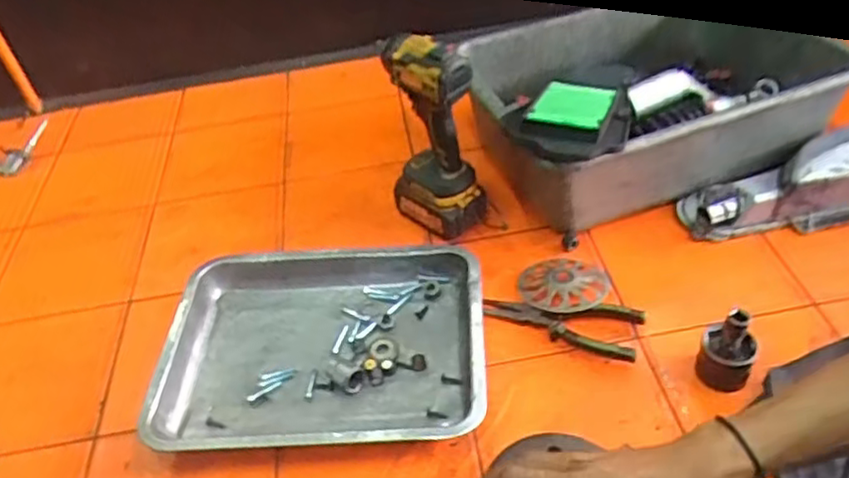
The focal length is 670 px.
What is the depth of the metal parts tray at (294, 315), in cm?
74.6
